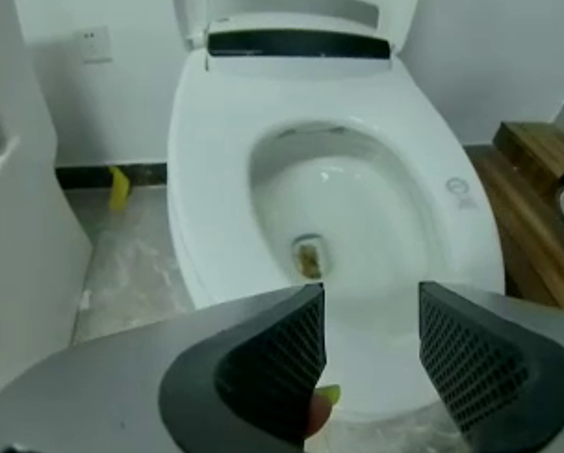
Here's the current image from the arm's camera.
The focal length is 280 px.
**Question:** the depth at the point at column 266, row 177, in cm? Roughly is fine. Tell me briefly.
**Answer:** Along the camera's viewing axis, the point at column 266, row 177 is 52 centimeters out.

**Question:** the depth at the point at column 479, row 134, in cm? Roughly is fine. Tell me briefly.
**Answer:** Along the camera's viewing axis, the point at column 479, row 134 is 81 centimeters out.

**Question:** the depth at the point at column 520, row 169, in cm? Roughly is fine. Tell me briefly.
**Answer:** Along the camera's viewing axis, the point at column 520, row 169 is 75 centimeters out.

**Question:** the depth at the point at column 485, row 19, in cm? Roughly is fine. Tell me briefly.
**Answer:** Along the camera's viewing axis, the point at column 485, row 19 is 46 centimeters out.

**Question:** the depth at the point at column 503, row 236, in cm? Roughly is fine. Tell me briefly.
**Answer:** Along the camera's viewing axis, the point at column 503, row 236 is 65 centimeters out.

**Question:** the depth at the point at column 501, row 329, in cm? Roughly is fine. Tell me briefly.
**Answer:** Along the camera's viewing axis, the point at column 501, row 329 is 6 centimeters out.

